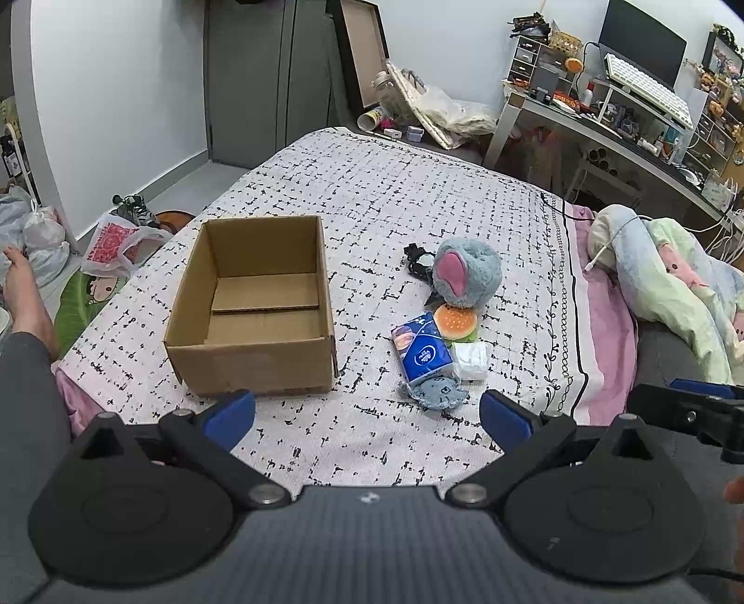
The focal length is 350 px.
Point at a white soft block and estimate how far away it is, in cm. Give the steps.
Pixel: (471, 360)
Edge pixels: (468, 343), (470, 382)
Size in the image = √((470 − 468)² + (382 − 343)²) = 39 px
Physical size ≈ 4.3 cm
Depth = focal length × physical size / size in the image = 350 × 4.3 / 39 = 38.6 cm
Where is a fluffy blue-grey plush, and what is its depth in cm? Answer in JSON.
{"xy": [465, 272], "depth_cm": 37.6}
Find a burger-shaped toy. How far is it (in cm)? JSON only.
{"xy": [456, 321], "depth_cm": 39.2}
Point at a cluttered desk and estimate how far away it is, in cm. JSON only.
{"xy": [619, 126], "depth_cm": 80.7}
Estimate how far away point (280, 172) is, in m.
0.65
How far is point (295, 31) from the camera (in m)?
1.05
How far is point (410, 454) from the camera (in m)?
0.31
